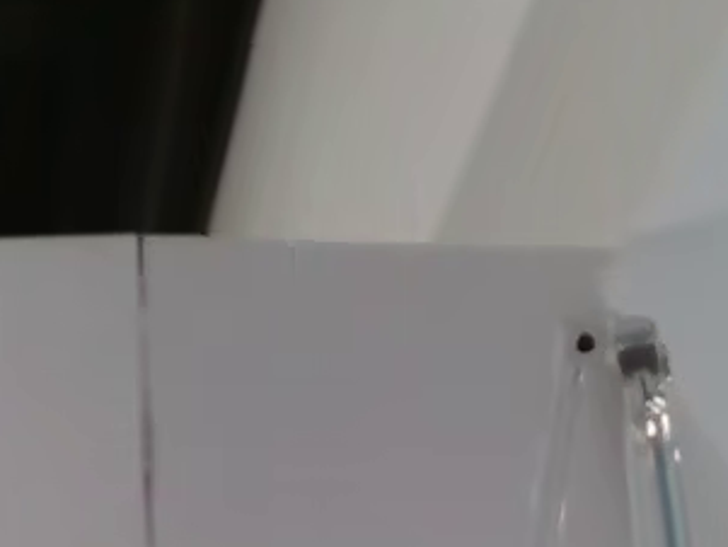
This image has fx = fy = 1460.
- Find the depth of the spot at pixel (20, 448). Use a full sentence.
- The spot at pixel (20, 448) appears at a camera distance of 40.3 inches.
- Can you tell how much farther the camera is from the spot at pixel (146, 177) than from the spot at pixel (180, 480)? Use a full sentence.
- Taking the spot at pixel (180, 480) as the reference, the spot at pixel (146, 177) is farther away by 94.4 inches.
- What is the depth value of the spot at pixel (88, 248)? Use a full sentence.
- In this image, the depth of the spot at pixel (88, 248) is roughly 44.2 inches.
